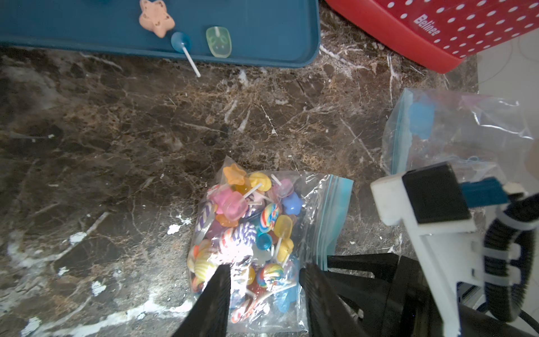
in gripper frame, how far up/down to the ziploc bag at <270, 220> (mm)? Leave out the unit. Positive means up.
-33

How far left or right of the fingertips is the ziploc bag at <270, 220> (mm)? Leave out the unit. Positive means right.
3

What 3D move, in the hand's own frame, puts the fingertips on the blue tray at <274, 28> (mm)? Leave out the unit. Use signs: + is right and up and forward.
(8, 121, 175)

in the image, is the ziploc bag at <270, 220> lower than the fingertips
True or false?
false

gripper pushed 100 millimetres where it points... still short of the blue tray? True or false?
true

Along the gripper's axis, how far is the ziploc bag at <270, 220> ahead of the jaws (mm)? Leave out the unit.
75

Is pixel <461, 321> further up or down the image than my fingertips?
down

